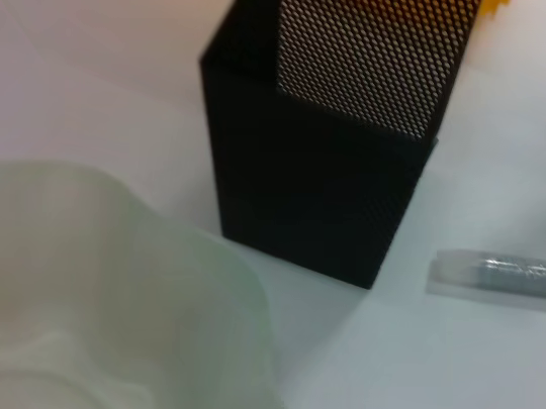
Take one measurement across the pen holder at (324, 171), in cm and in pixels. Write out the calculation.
Real size ≈ 7.0 cm
Edge pixels: (201, 73), (434, 148)
Size in pixels = √((434 - 201)² + (148 - 73)²) = 245 px
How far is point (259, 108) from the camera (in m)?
0.183
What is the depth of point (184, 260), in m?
0.215
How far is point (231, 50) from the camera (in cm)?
18.4
